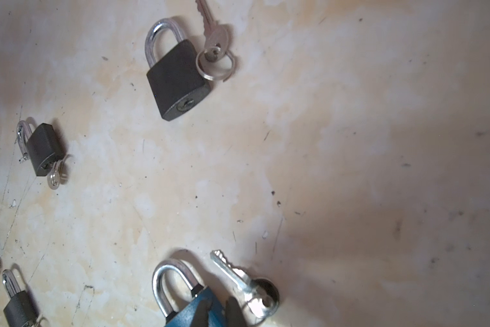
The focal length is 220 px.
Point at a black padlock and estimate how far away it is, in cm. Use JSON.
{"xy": [181, 88], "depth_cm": 11.7}
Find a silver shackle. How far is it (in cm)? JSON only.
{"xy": [168, 23], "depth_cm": 12.7}
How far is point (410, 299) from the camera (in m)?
0.088
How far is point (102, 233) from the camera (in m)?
0.164
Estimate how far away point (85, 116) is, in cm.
16.8
